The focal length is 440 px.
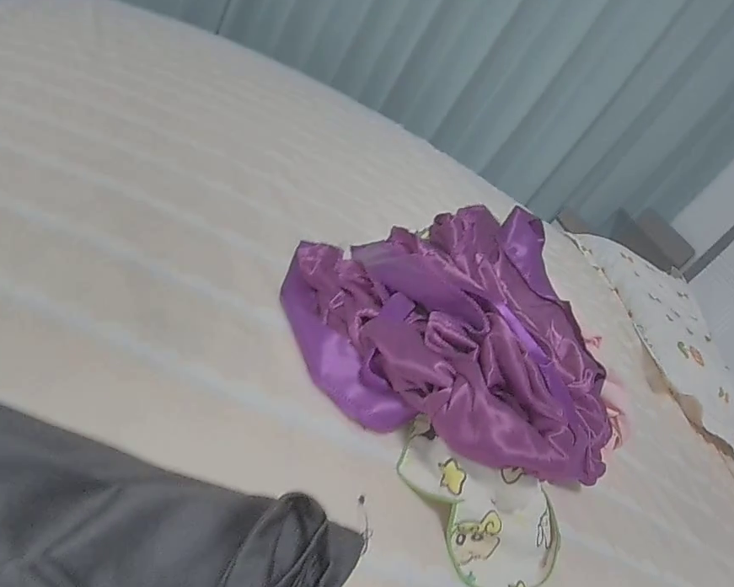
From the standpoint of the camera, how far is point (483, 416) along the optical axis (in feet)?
0.79

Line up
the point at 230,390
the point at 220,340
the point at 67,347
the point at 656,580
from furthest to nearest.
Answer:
the point at 656,580 > the point at 220,340 > the point at 230,390 > the point at 67,347

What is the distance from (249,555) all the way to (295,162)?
0.50 meters

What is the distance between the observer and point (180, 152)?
0.45 m

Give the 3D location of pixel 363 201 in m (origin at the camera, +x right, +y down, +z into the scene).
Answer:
(-0.003, -0.121, 0.592)

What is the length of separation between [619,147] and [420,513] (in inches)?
66.49

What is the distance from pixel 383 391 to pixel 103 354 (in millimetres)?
176

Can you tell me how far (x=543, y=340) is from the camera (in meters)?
0.35

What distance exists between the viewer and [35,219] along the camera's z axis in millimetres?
266

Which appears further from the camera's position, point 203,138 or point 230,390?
point 203,138

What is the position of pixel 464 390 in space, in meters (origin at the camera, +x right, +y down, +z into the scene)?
(0.057, 0.054, 0.250)

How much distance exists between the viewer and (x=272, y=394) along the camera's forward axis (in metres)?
0.26

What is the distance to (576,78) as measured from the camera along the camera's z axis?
4.596ft

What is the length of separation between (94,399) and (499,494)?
0.811 feet

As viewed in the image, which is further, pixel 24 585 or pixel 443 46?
pixel 443 46

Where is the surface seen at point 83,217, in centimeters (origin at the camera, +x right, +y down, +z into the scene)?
(-20.5, -6.8, 29.2)

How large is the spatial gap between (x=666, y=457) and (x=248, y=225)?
26.17 inches

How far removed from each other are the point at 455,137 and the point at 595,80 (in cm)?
51.4

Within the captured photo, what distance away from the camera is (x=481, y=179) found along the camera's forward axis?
123.1 cm

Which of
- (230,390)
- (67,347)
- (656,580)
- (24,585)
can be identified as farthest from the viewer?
(656,580)

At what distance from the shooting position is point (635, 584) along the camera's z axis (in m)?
0.33

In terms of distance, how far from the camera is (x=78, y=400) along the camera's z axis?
186 millimetres

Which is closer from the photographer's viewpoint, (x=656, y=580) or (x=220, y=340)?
(x=220, y=340)
